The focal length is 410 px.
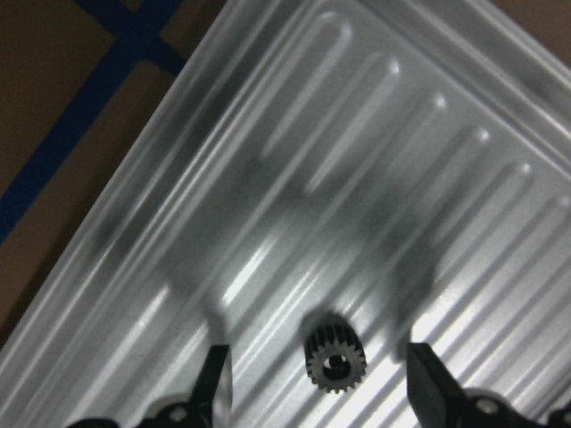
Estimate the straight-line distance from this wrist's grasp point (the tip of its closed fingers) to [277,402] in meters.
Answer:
0.022

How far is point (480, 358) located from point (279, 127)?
0.375 feet

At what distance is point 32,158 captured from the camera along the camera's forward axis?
0.476 ft

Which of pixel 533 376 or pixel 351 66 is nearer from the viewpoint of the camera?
pixel 351 66

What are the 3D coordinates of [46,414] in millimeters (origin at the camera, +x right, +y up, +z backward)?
(-95, -79, -162)

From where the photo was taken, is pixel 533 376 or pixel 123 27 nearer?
pixel 123 27

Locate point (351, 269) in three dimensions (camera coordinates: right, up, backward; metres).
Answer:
(0.023, -0.020, -0.150)

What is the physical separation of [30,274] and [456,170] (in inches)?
6.22

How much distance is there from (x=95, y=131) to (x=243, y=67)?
5.6 cm

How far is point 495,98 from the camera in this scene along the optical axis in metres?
0.138

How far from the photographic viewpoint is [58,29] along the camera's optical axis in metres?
0.137

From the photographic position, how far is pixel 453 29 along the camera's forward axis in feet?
0.432

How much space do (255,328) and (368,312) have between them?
42 millimetres

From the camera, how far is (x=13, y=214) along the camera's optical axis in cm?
14.9

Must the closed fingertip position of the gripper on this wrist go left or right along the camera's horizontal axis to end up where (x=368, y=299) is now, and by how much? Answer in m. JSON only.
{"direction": "right", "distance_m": 0.018}

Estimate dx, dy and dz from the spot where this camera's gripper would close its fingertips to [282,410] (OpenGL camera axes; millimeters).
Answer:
(-14, -19, -1)

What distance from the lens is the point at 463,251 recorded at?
0.149 metres

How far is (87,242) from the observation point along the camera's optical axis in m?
0.141

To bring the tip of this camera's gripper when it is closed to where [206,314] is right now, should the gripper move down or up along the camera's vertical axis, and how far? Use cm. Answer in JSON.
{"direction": "up", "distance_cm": 2.0}

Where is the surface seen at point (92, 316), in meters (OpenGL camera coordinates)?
(-0.073, -0.038, -0.154)

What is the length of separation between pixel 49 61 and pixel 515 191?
16.5 centimetres

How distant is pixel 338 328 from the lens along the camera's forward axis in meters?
0.151

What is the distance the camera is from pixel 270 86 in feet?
0.454
